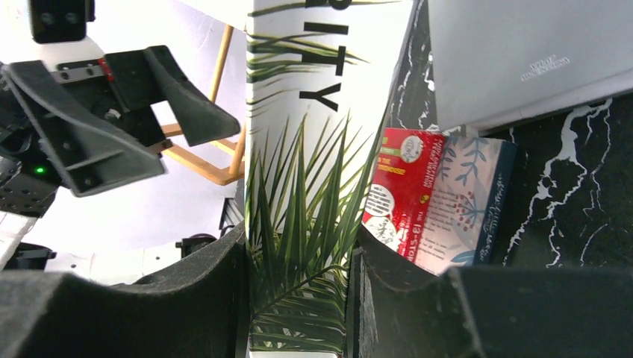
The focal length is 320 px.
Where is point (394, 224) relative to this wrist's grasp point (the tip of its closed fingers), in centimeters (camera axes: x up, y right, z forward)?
(-1.9, 7.4, 12.9)

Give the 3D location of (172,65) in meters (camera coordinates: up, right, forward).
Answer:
(0.113, -0.140, 0.310)

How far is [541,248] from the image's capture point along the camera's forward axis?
21.3 centimetres

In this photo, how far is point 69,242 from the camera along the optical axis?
757 millimetres

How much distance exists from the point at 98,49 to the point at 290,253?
0.981 feet

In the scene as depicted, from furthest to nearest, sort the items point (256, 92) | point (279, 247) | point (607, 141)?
point (607, 141)
point (279, 247)
point (256, 92)

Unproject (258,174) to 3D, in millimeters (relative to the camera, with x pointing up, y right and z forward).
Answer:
(2, -15, 85)

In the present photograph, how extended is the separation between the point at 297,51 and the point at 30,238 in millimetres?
925

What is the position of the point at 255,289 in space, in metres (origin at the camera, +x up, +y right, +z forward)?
(-0.034, -0.019, 0.102)

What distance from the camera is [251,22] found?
0.224 feet

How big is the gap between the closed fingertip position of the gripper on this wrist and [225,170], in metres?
0.448

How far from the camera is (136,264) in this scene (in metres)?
0.526

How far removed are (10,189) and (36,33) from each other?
0.562ft

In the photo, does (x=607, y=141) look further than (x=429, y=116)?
No

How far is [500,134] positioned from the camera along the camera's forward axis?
248 mm

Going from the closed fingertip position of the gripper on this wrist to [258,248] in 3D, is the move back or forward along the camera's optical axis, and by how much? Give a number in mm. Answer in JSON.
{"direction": "back", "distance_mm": 52}

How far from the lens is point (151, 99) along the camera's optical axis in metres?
0.306

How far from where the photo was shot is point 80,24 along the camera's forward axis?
0.268m

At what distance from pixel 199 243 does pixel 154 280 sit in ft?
1.739

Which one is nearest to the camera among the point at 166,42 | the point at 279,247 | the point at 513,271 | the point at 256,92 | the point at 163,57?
the point at 513,271

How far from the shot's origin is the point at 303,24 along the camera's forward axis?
68mm

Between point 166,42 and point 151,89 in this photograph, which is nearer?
point 151,89

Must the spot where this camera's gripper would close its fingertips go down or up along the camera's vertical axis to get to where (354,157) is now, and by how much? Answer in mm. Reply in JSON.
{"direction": "up", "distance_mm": 24}

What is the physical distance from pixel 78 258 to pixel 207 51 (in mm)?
528

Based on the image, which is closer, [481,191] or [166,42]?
[481,191]

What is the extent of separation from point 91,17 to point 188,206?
25.26 inches

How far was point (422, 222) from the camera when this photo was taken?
0.266 metres
